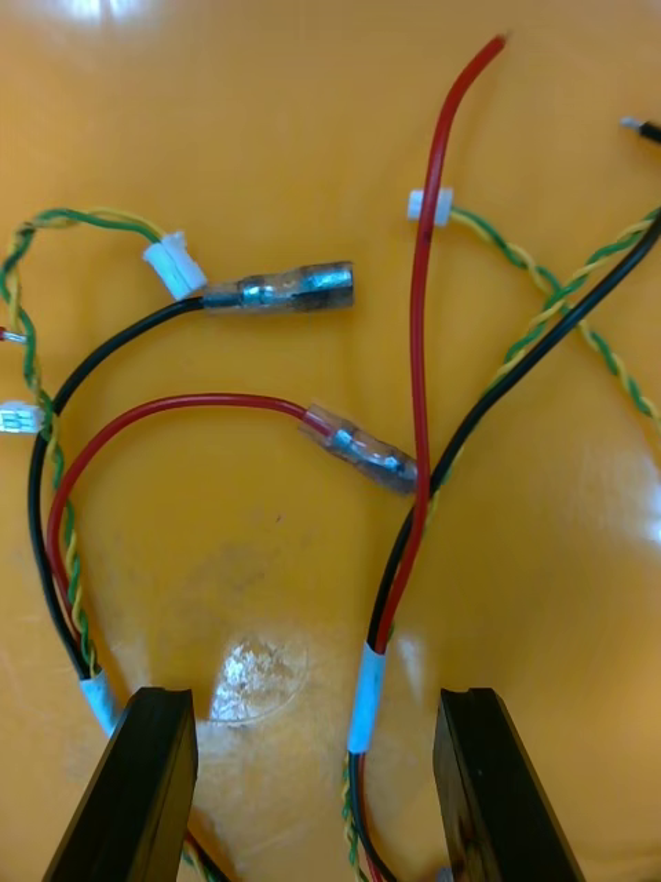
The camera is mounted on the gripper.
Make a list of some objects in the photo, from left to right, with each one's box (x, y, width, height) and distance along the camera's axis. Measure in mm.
- green yellow twisted wire: [0, 208, 162, 467]; 73 mm
- black wire: [28, 296, 176, 383]; 81 mm
- red wire: [45, 393, 284, 218]; 84 mm
- white plastic connector: [143, 232, 64, 68]; 77 mm
- green yellow twisted wire: [182, 839, 34, 43]; 115 mm
- black wire: [187, 830, 44, 52]; 117 mm
- green yellow twisted wire: [342, 207, 319, 667]; 82 mm
- red wire: [358, 754, 25, 128]; 117 mm
- red wire: [376, 36, 131, 617]; 75 mm
- white plastic connector: [408, 187, 45, 39]; 77 mm

